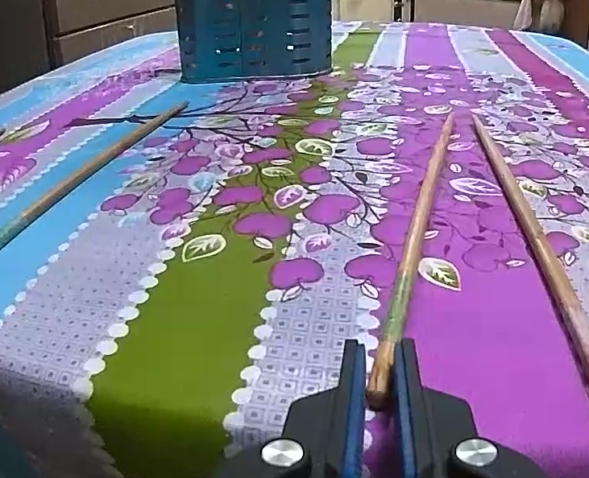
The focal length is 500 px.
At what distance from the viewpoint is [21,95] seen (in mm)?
535

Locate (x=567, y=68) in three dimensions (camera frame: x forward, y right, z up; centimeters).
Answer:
(46.8, 29.8, 19.4)

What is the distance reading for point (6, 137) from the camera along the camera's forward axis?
1.255 ft

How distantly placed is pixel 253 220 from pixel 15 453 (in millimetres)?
142

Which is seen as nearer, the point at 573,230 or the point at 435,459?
the point at 435,459

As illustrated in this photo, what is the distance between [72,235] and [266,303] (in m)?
0.112

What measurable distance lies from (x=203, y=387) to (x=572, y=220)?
16.6 centimetres

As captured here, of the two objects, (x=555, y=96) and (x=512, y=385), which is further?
(x=555, y=96)

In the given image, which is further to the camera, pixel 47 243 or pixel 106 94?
pixel 106 94

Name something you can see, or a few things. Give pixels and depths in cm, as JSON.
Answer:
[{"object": "blue slotted holder", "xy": [255, 7], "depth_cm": 40.4}]

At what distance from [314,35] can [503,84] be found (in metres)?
0.174

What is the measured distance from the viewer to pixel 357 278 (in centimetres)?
17.1

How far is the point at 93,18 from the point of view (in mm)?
1037

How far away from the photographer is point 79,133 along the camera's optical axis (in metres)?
0.354

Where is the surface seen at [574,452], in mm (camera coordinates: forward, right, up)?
(100, 67, -54)

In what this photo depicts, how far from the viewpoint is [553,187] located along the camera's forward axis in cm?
22.0

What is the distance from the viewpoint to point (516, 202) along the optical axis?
201mm

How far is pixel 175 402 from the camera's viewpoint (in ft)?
0.425
